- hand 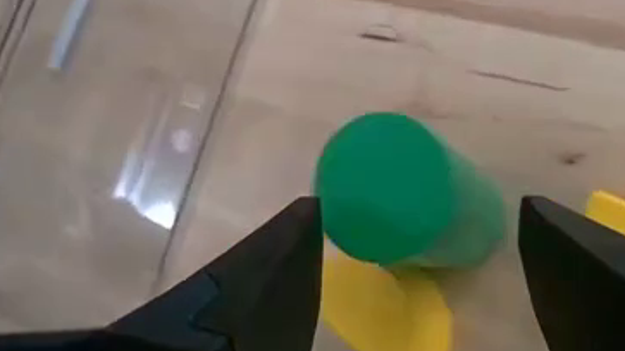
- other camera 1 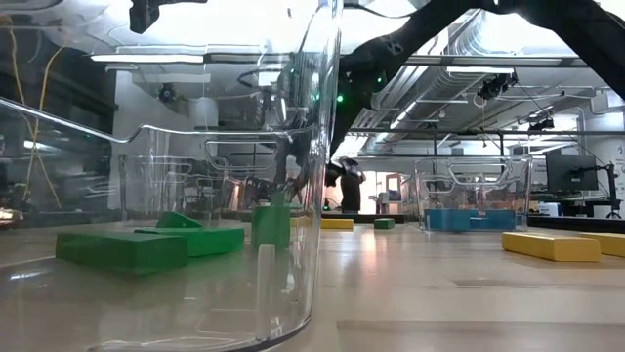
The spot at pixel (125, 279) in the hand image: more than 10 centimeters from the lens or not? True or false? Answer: true
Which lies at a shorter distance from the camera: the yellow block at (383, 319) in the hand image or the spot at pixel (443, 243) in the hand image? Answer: spot at pixel (443, 243) in the hand image
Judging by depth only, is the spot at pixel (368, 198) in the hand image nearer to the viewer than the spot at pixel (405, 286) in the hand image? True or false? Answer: true
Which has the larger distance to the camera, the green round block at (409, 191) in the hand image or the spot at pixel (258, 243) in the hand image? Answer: green round block at (409, 191) in the hand image
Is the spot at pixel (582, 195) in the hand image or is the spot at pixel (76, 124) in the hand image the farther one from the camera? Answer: spot at pixel (76, 124) in the hand image
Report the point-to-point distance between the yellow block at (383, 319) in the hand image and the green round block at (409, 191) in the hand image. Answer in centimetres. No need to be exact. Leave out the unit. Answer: 6
